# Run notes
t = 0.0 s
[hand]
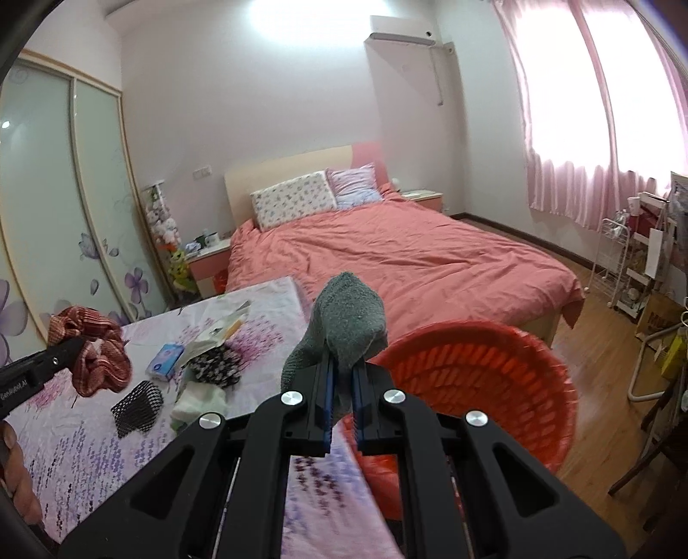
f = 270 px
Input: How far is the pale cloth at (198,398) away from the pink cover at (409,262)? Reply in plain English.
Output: My estimate is 1.00 m.
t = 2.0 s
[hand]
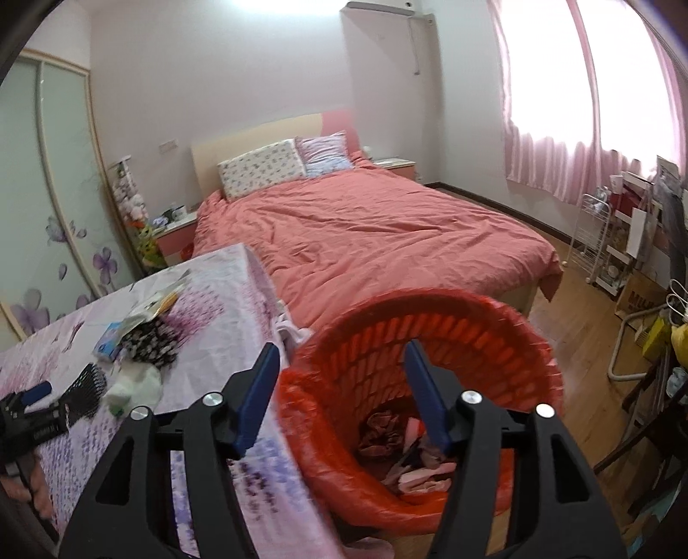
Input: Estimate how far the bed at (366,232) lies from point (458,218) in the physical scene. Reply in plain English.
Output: They're about 0.42 m apart.
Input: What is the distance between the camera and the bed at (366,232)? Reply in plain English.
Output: 1.08 m, roughly.
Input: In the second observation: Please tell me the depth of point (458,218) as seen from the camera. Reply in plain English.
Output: Estimated at 1.07 m.
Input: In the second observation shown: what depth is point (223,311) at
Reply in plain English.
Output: Estimated at 0.33 m.
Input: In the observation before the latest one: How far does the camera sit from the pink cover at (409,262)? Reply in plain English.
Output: It's roughly 1.12 m from the lens.
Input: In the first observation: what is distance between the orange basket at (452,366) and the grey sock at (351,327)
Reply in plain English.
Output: About 0.35 m.
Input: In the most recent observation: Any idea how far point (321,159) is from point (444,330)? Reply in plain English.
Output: 2.03 m or so.
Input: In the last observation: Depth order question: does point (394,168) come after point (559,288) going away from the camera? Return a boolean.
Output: True
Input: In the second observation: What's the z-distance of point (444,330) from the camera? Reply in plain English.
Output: Approximately 0.33 m.
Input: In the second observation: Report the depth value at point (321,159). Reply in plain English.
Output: Depth: 2.03 m.
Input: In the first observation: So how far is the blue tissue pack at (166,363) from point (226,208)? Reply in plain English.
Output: 2.11 m or so.
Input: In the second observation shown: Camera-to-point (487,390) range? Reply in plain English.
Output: The camera is 0.30 m from point (487,390).
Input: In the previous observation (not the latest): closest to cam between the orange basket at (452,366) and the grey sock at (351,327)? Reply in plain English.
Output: the grey sock
